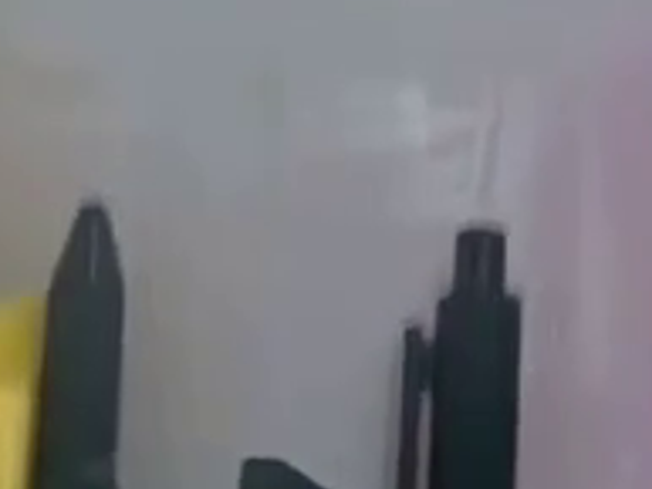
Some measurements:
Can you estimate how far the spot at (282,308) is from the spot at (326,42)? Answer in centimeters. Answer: 4.3 centimeters
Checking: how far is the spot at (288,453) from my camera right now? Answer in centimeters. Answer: 14.5 centimeters
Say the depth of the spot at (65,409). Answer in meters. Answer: 0.132 meters
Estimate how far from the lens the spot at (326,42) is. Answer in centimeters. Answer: 17.2 centimeters
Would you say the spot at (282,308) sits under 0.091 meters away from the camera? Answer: nope
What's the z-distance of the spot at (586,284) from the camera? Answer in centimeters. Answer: 16.2 centimeters
